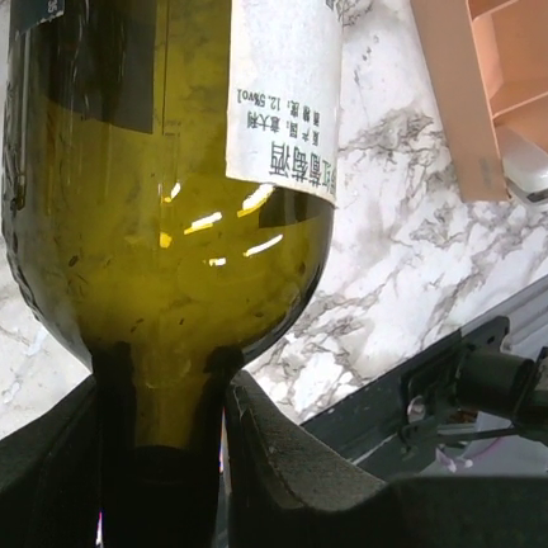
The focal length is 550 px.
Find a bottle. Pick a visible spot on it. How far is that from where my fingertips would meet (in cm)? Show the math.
Where the fingertips would meet: pixel (166, 380), depth ≈ 14.9 cm
Bottle: pixel (166, 253), depth ≈ 10.5 cm
Ahead = object depth - fingertip depth = 10.5 - 14.9 = -4.4 cm
Right of the fingertips ≈ 0.2 cm
Down from the fingertips ≈ -3.0 cm
Total distance = sqrt(ahead^2 + right^2 + down^2) = sqrt((-4.4)^2 + 0.2^2 + (-3.0)^2) = 5.3 cm
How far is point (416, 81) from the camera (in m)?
0.446
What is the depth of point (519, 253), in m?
0.617
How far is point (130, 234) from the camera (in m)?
0.104
